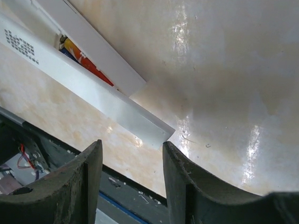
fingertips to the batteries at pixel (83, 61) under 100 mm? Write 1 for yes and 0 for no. 1
